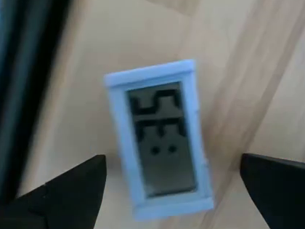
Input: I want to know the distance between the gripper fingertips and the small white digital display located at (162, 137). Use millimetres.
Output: about 21 millimetres
